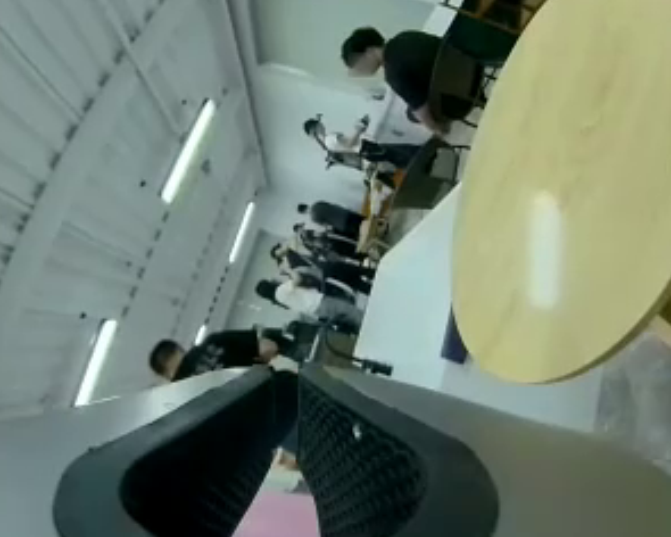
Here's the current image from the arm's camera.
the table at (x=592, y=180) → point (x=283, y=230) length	4.37 meters
